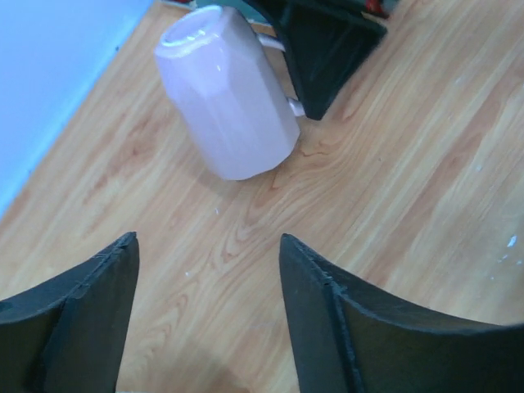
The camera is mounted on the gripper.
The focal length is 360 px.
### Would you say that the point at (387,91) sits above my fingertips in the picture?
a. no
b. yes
b

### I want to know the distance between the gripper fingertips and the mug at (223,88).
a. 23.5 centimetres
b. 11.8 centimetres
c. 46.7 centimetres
b

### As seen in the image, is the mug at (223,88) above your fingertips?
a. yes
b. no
a

